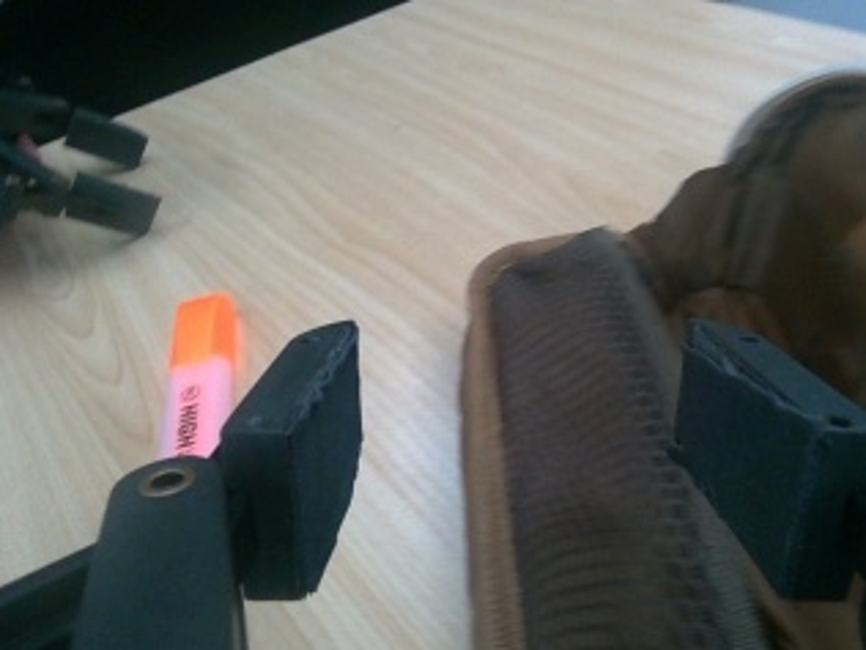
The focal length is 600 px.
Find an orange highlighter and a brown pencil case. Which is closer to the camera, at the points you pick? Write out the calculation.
Orange highlighter: at (204, 363), depth: about 23.5 cm
Brown pencil case: at (856, 242), depth: about 14.5 cm
Comparison: 14.5 < 23.5
Answer: brown pencil case
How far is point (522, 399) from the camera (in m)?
0.175
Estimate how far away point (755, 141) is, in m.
0.189
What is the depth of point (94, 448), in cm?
22.9
